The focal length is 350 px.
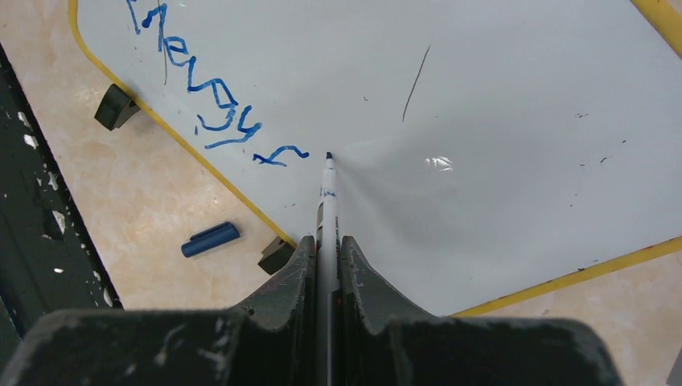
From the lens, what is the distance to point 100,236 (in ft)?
0.833

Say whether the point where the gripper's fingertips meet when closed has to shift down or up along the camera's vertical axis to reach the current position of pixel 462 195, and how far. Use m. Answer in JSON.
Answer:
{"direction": "up", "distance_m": 0.020}

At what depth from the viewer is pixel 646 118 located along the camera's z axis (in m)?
0.118

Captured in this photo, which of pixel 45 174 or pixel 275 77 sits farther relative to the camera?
pixel 45 174

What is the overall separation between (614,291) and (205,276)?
337 mm

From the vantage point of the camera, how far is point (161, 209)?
25.8cm

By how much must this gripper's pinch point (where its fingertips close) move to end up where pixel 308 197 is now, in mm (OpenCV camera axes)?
(-16, -19, 60)

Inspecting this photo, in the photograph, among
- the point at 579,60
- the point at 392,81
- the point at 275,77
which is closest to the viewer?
the point at 579,60

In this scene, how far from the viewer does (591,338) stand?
0.111ft

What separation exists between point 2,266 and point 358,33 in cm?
29.4

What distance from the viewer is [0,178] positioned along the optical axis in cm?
24.6

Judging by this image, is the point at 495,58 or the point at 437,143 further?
the point at 437,143

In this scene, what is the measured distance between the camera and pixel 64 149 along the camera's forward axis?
25.1 centimetres

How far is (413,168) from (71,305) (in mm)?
265

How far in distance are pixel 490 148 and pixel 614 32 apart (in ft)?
0.177

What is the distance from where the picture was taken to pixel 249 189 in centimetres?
22.9

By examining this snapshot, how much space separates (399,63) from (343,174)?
6.6 cm

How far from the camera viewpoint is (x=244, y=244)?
0.865 ft

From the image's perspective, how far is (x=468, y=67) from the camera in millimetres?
132

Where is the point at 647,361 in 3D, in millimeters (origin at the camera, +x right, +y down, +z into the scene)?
(263, 143, 296)

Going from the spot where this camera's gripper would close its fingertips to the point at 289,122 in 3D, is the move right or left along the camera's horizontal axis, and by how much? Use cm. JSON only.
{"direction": "left", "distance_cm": 2.3}

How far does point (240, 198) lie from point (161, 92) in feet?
0.269

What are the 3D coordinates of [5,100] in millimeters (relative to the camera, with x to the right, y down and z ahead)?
(-240, -68, 246)

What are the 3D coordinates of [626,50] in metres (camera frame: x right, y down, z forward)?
(0.092, -0.047, 0.110)

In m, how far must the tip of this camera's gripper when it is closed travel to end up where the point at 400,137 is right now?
0.058

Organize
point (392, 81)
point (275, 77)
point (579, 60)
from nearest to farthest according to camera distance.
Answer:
point (579, 60) → point (392, 81) → point (275, 77)

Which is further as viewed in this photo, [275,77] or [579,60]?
[275,77]
